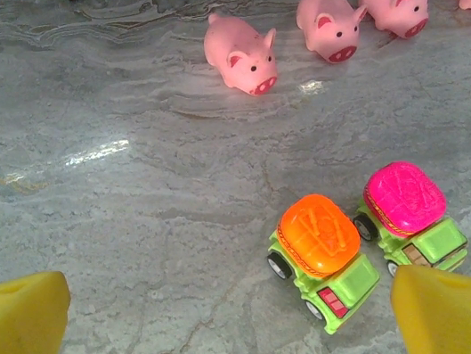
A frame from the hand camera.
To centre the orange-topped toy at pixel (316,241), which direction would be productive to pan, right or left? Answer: right
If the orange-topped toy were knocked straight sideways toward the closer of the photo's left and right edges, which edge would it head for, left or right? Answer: right
